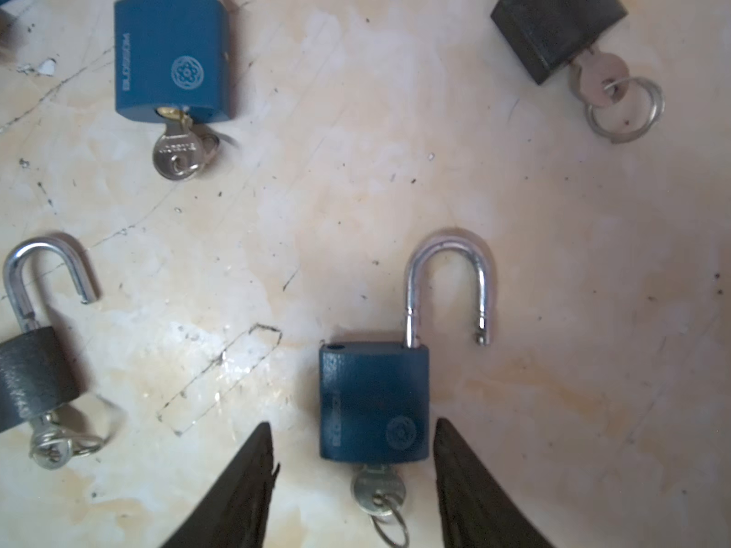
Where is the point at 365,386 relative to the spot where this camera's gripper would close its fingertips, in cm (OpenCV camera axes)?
(0.6, -1.5, 0.6)

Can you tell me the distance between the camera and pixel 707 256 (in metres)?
0.11

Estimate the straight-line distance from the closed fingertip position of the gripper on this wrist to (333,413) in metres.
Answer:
0.01

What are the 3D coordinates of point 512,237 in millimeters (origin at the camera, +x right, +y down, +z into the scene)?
(52, -12, 112)

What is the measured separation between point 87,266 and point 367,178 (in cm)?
11.2

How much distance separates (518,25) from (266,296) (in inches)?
4.70

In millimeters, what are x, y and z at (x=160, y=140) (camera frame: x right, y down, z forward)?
(-72, -44, 103)

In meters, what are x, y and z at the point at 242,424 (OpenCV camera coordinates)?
(-0.047, 0.053, 0.115)

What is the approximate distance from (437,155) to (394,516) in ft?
0.41

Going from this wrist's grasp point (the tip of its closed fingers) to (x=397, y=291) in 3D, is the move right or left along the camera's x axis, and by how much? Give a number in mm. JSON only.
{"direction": "right", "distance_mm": 17}

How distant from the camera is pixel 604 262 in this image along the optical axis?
0.370ft

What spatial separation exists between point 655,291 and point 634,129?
54mm

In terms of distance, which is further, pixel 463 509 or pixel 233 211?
pixel 233 211

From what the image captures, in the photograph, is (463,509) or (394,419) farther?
(394,419)

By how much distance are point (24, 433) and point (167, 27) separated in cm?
15.3

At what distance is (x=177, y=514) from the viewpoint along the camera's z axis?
0.12m

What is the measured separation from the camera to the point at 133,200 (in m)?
0.11

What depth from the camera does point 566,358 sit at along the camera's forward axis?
11.4cm

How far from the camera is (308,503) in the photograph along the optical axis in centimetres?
11.7

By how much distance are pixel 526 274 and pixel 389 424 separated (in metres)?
0.07

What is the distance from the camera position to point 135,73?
0.10 metres

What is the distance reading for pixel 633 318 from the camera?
0.373ft

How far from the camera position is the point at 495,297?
0.372 feet

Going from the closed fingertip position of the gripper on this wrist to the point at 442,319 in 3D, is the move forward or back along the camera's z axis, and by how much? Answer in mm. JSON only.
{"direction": "forward", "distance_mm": 18}
